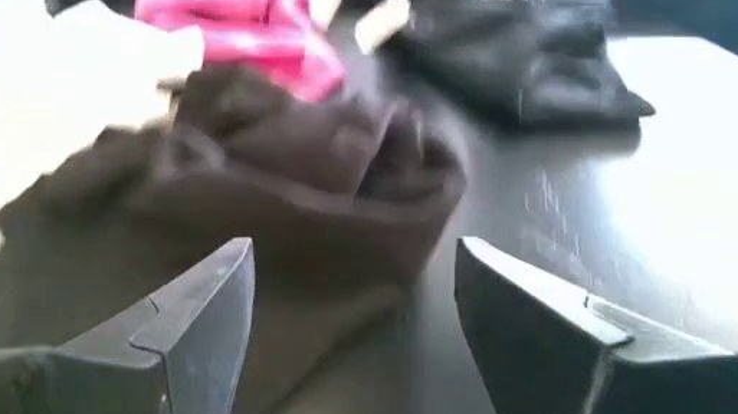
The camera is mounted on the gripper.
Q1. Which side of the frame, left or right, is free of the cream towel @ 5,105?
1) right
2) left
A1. 1

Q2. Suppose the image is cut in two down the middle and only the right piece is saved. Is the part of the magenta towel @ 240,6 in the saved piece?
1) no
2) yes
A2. 1

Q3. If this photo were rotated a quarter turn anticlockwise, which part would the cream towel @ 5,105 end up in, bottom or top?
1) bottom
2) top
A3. 1

